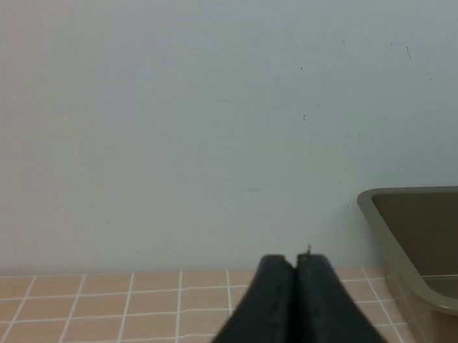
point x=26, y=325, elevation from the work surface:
0.0 cm
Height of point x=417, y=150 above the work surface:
13.3 cm
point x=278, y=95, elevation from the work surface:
18.8 cm
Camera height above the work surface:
29.8 cm
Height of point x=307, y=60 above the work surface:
22.3 cm
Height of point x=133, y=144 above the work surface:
13.8 cm
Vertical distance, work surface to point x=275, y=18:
26.2 cm
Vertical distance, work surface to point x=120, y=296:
0.0 cm
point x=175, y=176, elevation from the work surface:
10.4 cm
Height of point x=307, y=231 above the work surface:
4.2 cm
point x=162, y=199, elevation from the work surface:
8.0 cm
